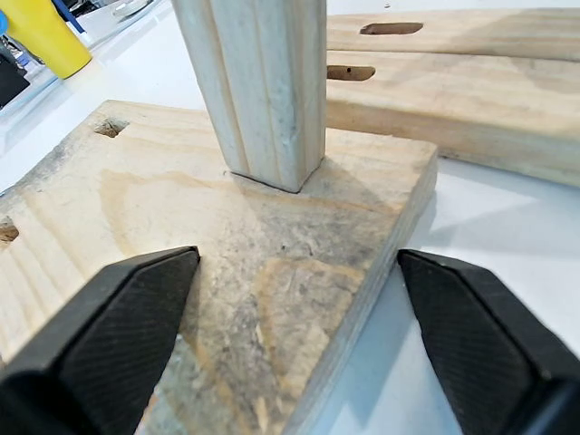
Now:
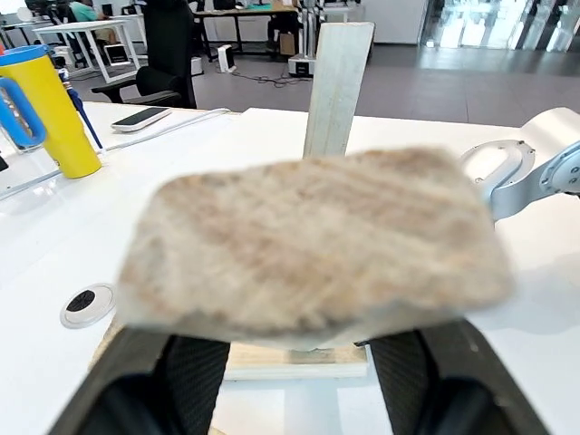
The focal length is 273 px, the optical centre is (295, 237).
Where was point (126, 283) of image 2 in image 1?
moved
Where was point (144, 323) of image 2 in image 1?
moved
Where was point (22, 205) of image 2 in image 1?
out of view
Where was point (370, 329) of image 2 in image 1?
moved
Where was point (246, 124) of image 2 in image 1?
out of view
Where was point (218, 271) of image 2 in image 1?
moved
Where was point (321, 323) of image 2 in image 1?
moved
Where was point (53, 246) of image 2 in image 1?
out of view
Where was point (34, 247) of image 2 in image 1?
out of view
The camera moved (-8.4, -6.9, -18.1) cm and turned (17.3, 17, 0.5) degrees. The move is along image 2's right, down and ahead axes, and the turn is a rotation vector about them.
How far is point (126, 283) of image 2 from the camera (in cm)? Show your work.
In image 1: it moved, so can't triangulate
Estimated depth ≈ 6.3 cm
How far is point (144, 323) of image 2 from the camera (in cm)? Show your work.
In image 1: it moved, so can't triangulate
Estimated depth ≈ 5.9 cm
